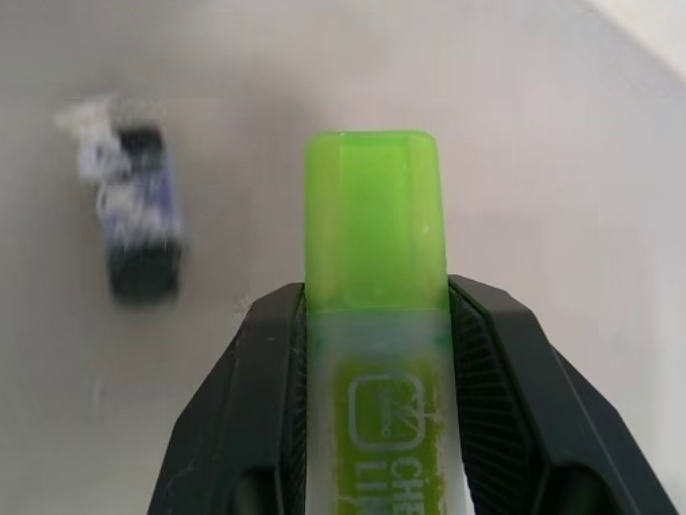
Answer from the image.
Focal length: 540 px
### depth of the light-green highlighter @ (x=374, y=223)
approx. 3.5 in

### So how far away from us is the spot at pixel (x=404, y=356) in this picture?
approx. 3.2 in

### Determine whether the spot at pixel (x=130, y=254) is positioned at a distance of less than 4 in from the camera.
nope

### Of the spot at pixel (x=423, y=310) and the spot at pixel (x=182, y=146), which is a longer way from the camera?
the spot at pixel (x=182, y=146)

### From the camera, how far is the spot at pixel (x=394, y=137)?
approx. 3.7 in

